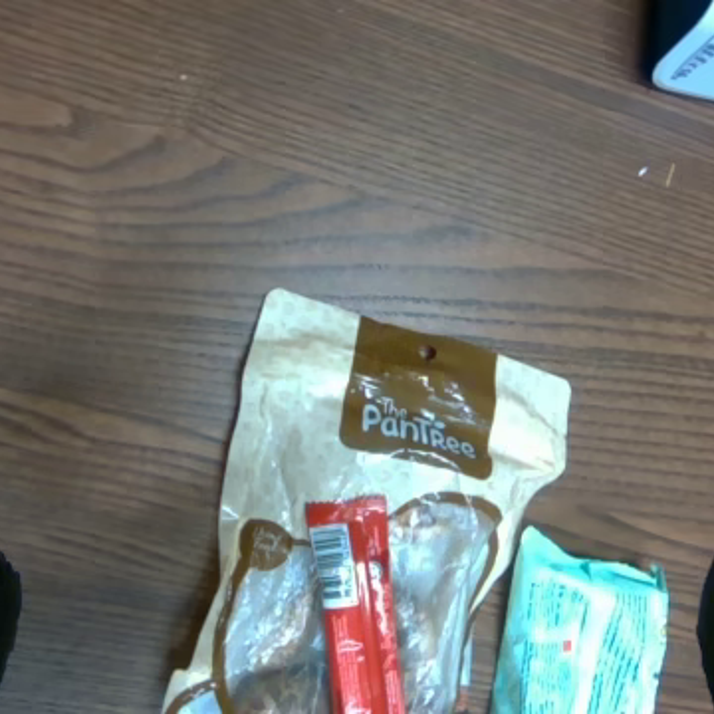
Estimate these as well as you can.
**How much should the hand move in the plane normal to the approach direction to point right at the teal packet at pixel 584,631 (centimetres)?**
10.4 cm right, 16.5 cm down

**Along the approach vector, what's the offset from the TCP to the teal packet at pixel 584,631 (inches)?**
5.3 in

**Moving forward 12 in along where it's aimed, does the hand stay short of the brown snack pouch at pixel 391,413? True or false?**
false

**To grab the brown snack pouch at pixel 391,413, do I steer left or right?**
right

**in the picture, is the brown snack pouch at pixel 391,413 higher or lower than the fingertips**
higher

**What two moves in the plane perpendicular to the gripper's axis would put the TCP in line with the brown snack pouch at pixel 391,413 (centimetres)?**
1.7 cm right, 6.9 cm down

